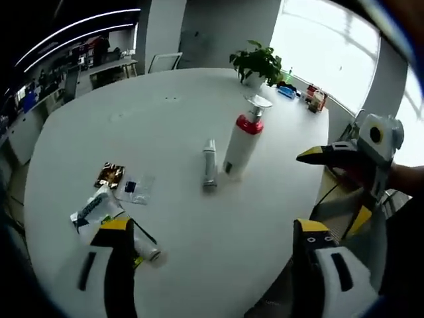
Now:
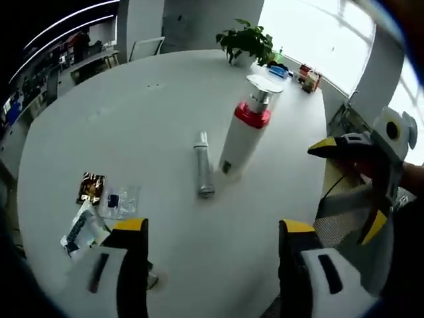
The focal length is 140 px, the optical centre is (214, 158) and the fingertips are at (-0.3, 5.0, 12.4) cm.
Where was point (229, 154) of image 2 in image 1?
[231, 156]
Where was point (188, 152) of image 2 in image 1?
[198, 155]
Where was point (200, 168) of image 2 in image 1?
[207, 169]
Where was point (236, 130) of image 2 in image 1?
[236, 136]
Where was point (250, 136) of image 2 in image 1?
[248, 141]
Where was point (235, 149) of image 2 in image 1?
[236, 152]
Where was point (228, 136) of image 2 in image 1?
[231, 142]
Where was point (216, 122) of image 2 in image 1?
[223, 133]
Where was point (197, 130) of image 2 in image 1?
[207, 138]
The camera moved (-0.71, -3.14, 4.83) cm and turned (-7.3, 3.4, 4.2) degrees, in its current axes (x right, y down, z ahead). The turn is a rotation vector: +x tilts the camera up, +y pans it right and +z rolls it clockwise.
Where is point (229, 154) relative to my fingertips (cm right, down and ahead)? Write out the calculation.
In image 1: (231, 156)
Lens distortion: small
Corrected for the turn = (231, 156) rotated by (7.3, -3.4, -4.2) degrees = (222, 137)
Parallax in y = 137 - 154 = -17 px
Pixels from centre = 137 - 158 = -21 px
Depth = (focal length · move down - pixels from centre · move ahead) / parallax = (140 · (-3.14) - (-21) · 4.83) / (-17) = (-439.6 - (-101.43)) / (-17) = -338.17 / (-17) = 19.9 cm
Right of the camera = (x - centre x) · depth / focal length = (229 - 214) · 19.9 / 140 = 2.1 cm
Down from the camera = (y - centre y) · depth / focal length = (154 - 158) · 19.9 / 140 = -0.6 cm
From the fingertips = (right, down, depth) - fingertips = (2.1, -0.6, 19.9) - (-0.3, 5.0, 12.4) = (2.4, -5.6, 7.5) cm
Is that point where the fingertips would close? no
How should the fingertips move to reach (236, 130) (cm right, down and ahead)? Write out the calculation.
In image 1: (236, 136)
Lens distortion: small
Corrected for the turn = (236, 136) rotated by (7.3, -3.4, -4.2) degrees = (226, 116)
Parallax in y = 116 - 130 = -14 px
Pixels from centre = 116 - 158 = -42 px
Depth = (focal length · move down - pixels from centre · move ahead) / parallax = (140 · (-3.14) - (-42) · 4.83) / (-14) = (-439.6 - (-202.86)) / (-14) = -236.74 / (-14) = 16.9 cm
Right of the camera = (x - centre x) · depth / focal length = (236 - 214) · 16.9 / 140 = 2.7 cm
Down from the camera = (y - centre y) · depth / focal length = (130 - 158) · 16.9 / 140 = -3.4 cm
From the fingertips = (right, down, depth) - fingertips = (2.7, -3.4, 16.9) - (-0.3, 5.0, 12.4) = (3.0, -8.4, 4.5) cm
Is that point where the fingertips would close? no
